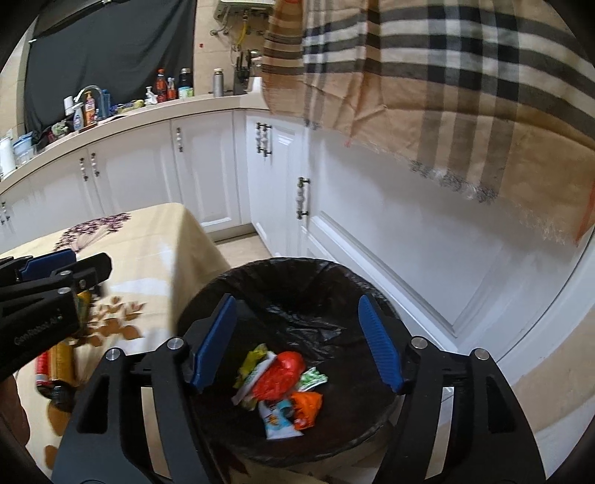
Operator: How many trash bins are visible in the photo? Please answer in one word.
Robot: One
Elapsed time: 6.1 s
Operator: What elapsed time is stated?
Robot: 6.1 seconds
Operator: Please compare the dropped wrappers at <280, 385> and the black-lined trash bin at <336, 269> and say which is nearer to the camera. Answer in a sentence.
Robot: The dropped wrappers is the nearer one.
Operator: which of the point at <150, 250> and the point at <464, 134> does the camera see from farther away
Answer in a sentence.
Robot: The point at <150, 250> is the farther one.
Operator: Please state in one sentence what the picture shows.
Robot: The picture shows a gripper positioned over a black-lined bin holding colorful wrappers in a kitchen with white cabinets.
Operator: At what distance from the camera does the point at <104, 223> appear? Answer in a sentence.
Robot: I'd say 27.6 centimeters.
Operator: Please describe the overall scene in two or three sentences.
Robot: The scene is a kitchen with white cabinets, a curved countertop holding bottles and other items, and a dark cloth hanging behind the counter. In the foreground, a black-lined bin containing colorful wrappers sits between the blue-padded jaws of a gripper. A table with a patterned cream cloth stands to the left, and a tan plaid fabric hangs at the upper right.
